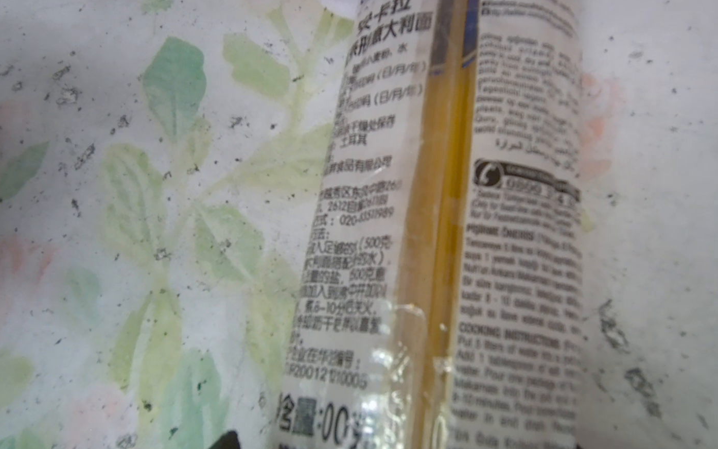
- further back: the spot at x=662, y=230 or the spot at x=463, y=356: the spot at x=662, y=230
- further back: the spot at x=522, y=213 or the spot at x=642, y=137: the spot at x=642, y=137
- further back: the spot at x=467, y=288 or the spot at x=0, y=68: the spot at x=0, y=68
- sensor-to-spot at x=561, y=445 distance: 2.5 inches
